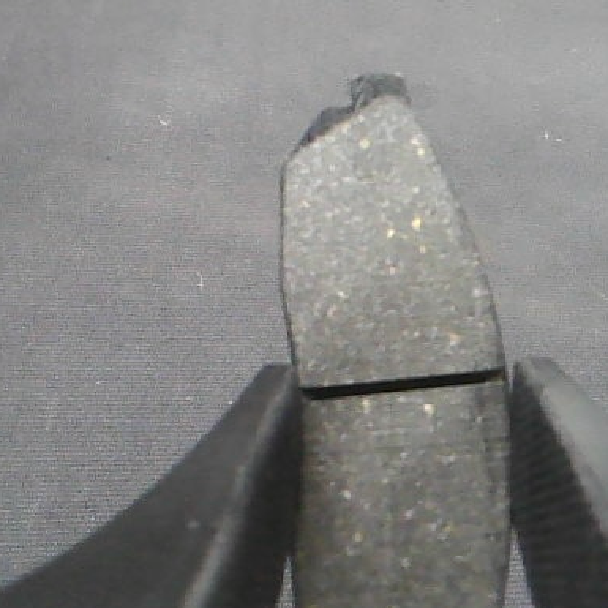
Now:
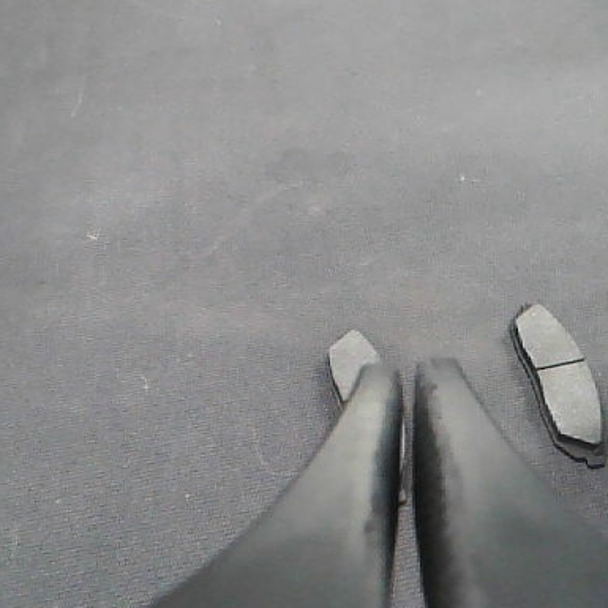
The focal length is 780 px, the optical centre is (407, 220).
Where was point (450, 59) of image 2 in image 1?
[549, 10]
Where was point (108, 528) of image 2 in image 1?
[146, 419]
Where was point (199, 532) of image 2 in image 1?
hidden
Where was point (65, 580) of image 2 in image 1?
[97, 463]
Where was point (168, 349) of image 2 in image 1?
[226, 251]
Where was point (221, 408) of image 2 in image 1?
[274, 321]
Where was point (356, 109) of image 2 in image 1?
[445, 43]
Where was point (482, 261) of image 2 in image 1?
[556, 224]
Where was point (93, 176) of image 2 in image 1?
[170, 60]
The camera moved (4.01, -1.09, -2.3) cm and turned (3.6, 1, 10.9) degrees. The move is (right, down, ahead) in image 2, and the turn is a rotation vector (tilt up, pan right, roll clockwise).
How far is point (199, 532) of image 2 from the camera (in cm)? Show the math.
Match in image 1: hidden, so can't triangulate
Depth by eye ≈ 40.3 cm
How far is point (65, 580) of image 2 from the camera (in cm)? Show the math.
Match in image 1: (97, 463)
Lens distortion: small
Without the rotation = (97, 463) rotated by (-3.6, -1, -10.9) degrees = (131, 577)
Disparity in x = 131 − 65 = 66 px
Pixels from centre = 131 − 407 = -276 px
Depth = (focal length × move right − pixels from centre × move ahead) / disparity = (780 × 4.01 − (-276) × (-2.3)) / 66 = (3127.8 − 634.8) / 66 = 2493 / 66 = 37.8 cm
